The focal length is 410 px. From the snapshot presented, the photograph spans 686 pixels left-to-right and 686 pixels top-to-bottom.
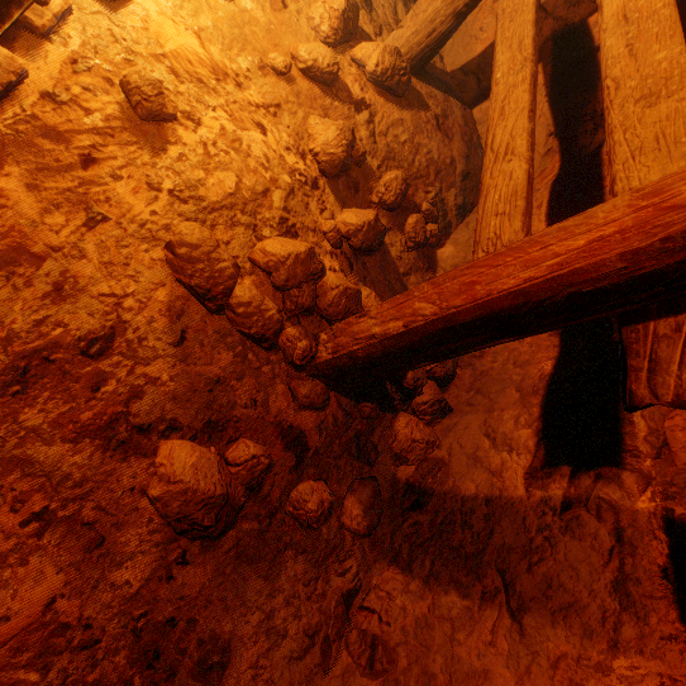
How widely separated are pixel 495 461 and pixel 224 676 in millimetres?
1375

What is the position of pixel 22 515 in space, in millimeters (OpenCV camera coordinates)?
(-1037, 557, 1306)

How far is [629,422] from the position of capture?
1.54 meters

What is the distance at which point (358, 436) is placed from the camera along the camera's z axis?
2.12m

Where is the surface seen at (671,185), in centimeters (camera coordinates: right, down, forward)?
(69, -33, 85)

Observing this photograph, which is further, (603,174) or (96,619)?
(603,174)

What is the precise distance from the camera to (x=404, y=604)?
169cm

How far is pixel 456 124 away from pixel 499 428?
2430 millimetres

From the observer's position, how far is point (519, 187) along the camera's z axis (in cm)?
165

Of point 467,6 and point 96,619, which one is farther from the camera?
point 467,6

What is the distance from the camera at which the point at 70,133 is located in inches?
62.0

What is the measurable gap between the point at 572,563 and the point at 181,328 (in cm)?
167

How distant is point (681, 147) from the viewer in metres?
1.18

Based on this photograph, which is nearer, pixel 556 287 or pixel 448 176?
pixel 556 287

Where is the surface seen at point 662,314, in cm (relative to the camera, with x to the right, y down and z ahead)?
(81, -7, 103)

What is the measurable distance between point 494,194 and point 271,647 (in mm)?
2070

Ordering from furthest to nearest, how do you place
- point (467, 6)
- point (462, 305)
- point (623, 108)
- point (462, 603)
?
point (467, 6), point (462, 603), point (623, 108), point (462, 305)

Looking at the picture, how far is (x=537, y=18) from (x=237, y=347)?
236cm

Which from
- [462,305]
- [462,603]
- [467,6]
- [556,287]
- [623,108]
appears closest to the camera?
[556,287]

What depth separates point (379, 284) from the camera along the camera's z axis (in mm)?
2557

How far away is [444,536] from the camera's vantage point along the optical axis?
180cm

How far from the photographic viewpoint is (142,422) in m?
1.53

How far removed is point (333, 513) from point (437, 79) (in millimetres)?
3415
